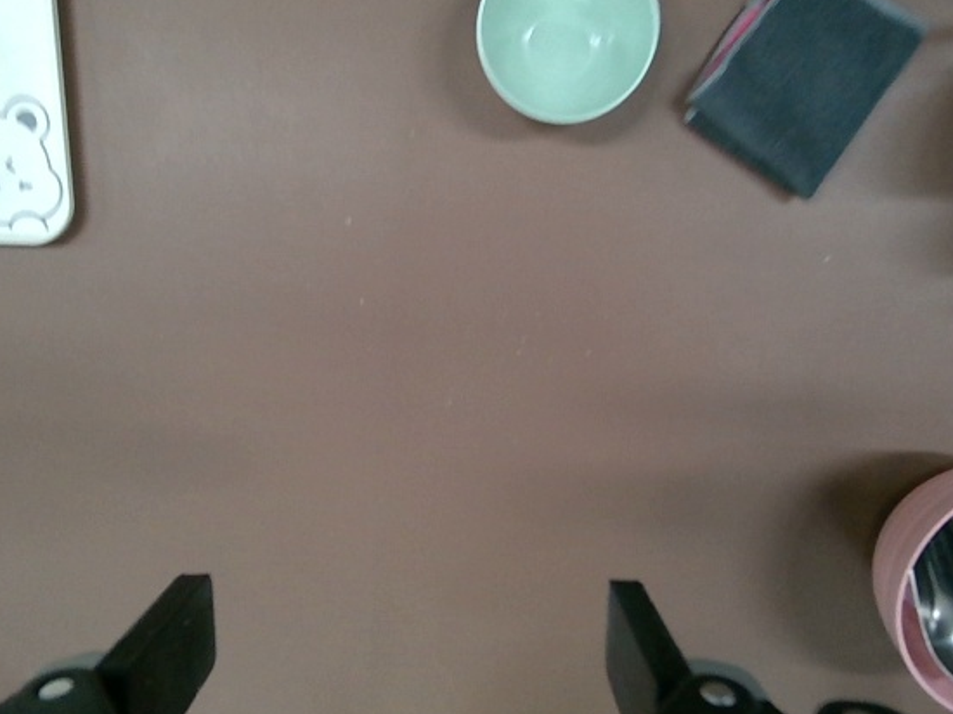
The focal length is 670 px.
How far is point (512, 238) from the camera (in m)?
0.523
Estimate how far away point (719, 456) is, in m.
0.547
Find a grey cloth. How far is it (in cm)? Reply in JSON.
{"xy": [796, 87], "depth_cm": 48.1}
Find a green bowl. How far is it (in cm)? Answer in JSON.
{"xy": [569, 9], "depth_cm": 48.2}
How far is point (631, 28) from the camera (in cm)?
47.1
